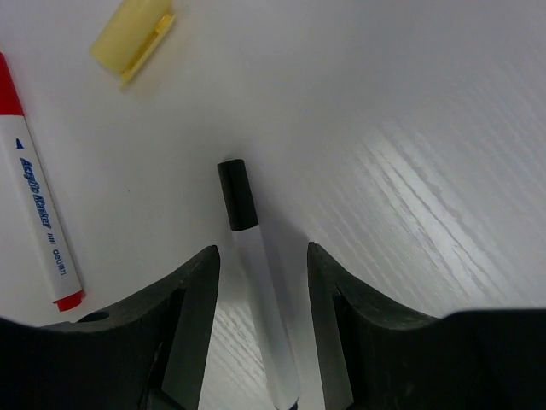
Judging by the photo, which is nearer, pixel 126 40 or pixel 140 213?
pixel 126 40

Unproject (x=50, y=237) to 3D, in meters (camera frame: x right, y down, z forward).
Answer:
(-0.107, 0.014, 0.159)

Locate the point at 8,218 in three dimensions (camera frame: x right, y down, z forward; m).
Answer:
(-0.130, 0.005, 0.162)

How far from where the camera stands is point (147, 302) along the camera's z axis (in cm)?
8.4

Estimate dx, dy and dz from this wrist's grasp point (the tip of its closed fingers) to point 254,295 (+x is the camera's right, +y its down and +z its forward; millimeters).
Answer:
(-4, 22, 6)

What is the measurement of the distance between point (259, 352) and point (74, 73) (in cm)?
15.4

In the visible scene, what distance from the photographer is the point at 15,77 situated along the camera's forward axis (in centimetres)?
15.3

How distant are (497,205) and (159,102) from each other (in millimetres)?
154

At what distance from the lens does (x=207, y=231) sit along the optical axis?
15.4 cm

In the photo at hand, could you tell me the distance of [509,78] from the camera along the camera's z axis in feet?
0.45

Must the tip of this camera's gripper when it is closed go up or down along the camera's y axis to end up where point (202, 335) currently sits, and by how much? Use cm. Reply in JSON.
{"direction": "down", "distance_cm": 2.5}

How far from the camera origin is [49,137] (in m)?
0.15

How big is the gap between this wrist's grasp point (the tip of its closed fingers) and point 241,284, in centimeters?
2.1

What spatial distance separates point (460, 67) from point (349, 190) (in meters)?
0.07

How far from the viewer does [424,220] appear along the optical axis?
0.15 meters

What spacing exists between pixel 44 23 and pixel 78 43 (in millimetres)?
17

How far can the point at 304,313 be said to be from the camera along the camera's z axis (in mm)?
156

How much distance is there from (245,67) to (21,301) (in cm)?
15.8

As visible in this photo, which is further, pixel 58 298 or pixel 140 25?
pixel 58 298

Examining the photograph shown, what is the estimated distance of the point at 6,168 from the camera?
158mm

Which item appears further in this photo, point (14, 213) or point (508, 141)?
point (14, 213)

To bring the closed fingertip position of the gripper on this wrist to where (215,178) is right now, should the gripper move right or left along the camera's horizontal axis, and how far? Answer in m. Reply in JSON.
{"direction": "left", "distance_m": 0.021}

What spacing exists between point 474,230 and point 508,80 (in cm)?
6.3

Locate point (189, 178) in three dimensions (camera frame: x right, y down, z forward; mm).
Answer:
(-38, -13, 152)

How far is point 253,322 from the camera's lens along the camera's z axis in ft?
0.52
